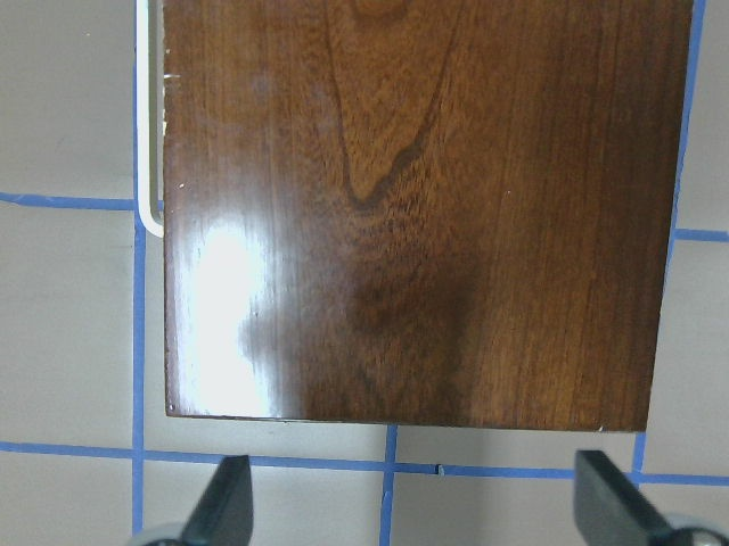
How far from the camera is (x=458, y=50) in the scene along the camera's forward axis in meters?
0.260

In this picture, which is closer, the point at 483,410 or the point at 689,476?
the point at 483,410

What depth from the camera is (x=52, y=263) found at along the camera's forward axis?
48.5 cm

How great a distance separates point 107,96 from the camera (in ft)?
1.531

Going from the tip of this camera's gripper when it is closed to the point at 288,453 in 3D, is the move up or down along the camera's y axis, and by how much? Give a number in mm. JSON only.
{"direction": "down", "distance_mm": 115}

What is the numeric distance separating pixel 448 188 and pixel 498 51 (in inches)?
2.78

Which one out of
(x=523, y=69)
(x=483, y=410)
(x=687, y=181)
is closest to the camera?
(x=523, y=69)

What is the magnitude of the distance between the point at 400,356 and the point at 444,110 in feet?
0.420

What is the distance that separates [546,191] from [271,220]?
14.1cm

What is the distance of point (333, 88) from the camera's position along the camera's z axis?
0.261m

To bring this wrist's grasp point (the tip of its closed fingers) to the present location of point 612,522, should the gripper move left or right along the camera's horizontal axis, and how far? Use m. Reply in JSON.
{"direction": "right", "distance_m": 0.045}

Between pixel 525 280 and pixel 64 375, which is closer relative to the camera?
pixel 525 280

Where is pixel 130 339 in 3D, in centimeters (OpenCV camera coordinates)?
(-22.2, 6.0, 49.5)

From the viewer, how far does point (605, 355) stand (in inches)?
11.06

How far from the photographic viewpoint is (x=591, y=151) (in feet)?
0.877

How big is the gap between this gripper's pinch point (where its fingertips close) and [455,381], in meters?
0.126

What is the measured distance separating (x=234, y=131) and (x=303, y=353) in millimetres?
118

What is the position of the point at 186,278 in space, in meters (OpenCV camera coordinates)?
(-0.093, 0.002, 0.272)

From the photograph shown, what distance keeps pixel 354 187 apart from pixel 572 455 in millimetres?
388

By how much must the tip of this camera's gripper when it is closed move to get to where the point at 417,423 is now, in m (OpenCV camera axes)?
(0.014, 0.023, 0.125)

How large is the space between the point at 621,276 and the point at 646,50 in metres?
0.114

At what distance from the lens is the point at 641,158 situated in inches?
10.55

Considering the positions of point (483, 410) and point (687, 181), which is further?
point (687, 181)

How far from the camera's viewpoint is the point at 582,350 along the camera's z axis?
28.1 centimetres

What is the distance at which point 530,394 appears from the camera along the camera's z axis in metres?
0.283

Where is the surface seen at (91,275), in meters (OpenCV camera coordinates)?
(-0.254, 0.001, 0.487)

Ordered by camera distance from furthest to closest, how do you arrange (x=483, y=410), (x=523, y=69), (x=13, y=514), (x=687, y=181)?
(x=13, y=514)
(x=687, y=181)
(x=483, y=410)
(x=523, y=69)
